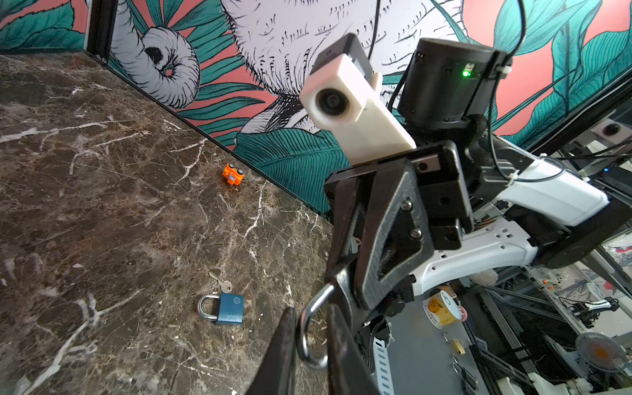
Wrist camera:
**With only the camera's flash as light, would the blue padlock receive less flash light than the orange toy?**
no

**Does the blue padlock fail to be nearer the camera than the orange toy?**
no

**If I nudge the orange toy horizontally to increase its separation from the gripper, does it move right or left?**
left

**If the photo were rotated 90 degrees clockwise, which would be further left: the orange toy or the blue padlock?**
the blue padlock

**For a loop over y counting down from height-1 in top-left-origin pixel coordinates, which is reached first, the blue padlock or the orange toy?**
the blue padlock

